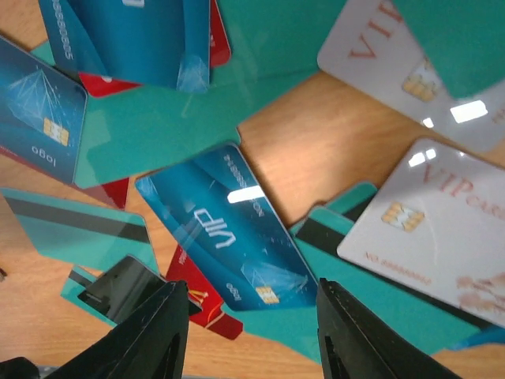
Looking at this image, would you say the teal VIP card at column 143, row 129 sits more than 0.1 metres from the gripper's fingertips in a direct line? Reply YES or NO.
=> NO.
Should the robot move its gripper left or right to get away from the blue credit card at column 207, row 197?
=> Right.
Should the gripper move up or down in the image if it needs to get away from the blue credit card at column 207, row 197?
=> Down.
